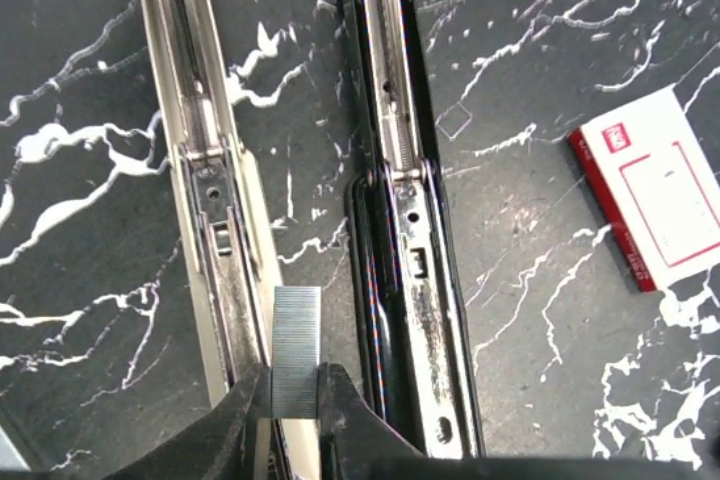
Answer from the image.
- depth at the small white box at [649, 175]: 0.212 m
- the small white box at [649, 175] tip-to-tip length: 0.068 m
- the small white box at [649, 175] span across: 0.042 m
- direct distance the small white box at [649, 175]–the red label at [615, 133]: 0.020 m
